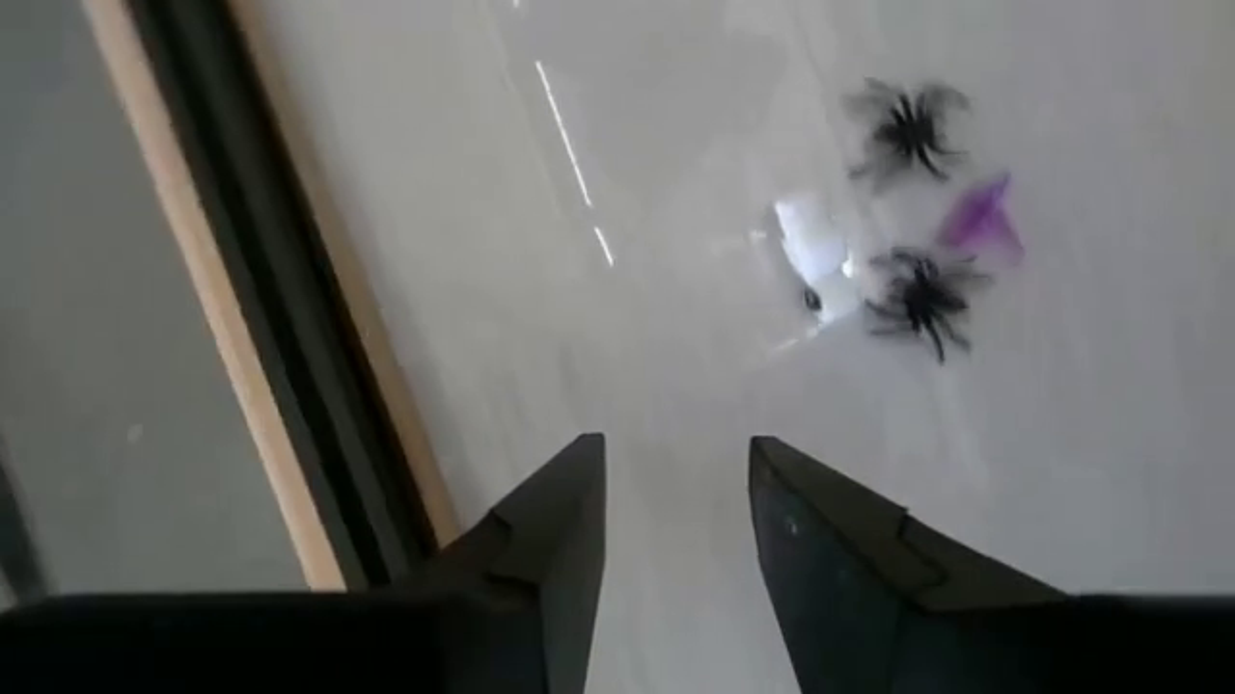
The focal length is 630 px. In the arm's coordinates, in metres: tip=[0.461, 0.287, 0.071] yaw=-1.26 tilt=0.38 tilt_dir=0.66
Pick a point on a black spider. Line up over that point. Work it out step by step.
Black spider: pixel (907, 135)
Spot straight below the gripper: (692, 422)
Gap right in the picture: about 0.058 m
Gap up in the picture: about 0.078 m
Picture right, in the arm's axes = (cos(yaw), sin(yaw)) = (cos(-1.26), sin(-1.26)) = (0.306, -0.952)
Picture up, in the arm's axes = (-sin(yaw), cos(yaw)) = (0.952, 0.306)
Move = gap right * picture right + gap up * picture up = 0.058 * (0.306, -0.952) + 0.078 * (0.952, 0.306) = (0.092, -0.031) m
Goal = tip + move = (0.461, 0.287) + (0.092, -0.031) = (0.553, 0.256) m
Length of the move = sqrt(0.092^2 + (-0.031)^2) = 0.097 m
Lined up already (within 0.02 m)? 0.097 >= 0.02, so no
